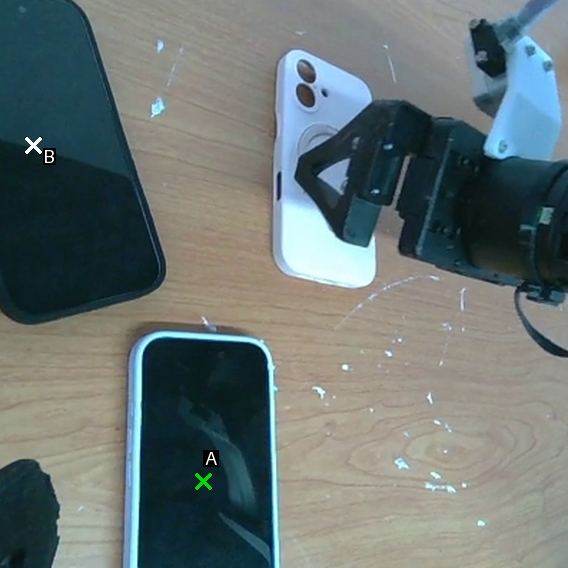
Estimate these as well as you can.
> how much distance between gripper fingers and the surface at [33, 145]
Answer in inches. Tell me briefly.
About 8.5 inches from the surface at [33, 145].
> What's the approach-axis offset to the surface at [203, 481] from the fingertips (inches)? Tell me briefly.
About 5.1 inches along the axis.
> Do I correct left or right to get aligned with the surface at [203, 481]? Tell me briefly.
Left for the surface at [203, 481].
